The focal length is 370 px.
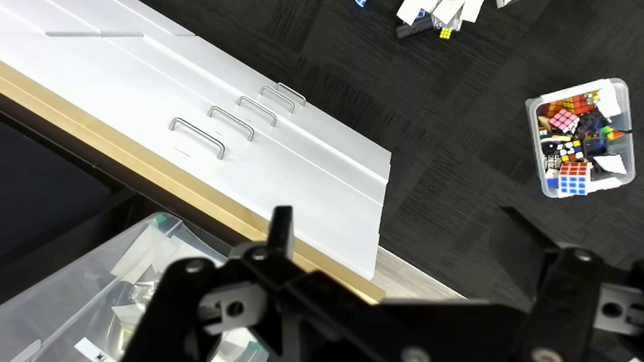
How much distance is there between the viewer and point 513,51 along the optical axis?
1.185m

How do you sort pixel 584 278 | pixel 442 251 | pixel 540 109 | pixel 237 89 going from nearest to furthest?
pixel 584 278 → pixel 237 89 → pixel 540 109 → pixel 442 251

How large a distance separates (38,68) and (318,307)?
2.497ft

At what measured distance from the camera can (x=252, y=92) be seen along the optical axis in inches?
41.78

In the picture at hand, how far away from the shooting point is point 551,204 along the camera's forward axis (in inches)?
52.39

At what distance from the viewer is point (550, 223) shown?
1.354 metres

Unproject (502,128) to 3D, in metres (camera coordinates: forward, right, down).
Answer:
(1.277, 0.616, -0.184)

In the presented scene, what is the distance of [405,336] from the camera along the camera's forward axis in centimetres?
7.4

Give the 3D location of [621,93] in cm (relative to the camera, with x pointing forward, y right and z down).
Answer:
(104.2, 83.8, -25.1)

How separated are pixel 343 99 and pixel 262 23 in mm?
397

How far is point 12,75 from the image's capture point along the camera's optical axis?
0.583m

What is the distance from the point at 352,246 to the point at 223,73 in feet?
2.291

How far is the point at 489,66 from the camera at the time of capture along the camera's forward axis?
3.992ft

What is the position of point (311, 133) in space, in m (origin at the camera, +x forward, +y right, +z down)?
(1.018, -0.035, -0.134)

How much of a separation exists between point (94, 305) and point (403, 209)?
3.980 feet

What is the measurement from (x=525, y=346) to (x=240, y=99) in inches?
36.73

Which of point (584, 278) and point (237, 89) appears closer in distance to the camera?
point (584, 278)

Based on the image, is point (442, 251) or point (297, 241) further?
point (442, 251)

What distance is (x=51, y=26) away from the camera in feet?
2.552

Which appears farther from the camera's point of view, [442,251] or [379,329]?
[442,251]

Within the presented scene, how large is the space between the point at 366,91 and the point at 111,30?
31.48 inches

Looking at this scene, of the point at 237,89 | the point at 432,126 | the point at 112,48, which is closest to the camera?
the point at 112,48

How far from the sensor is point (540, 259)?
127 millimetres
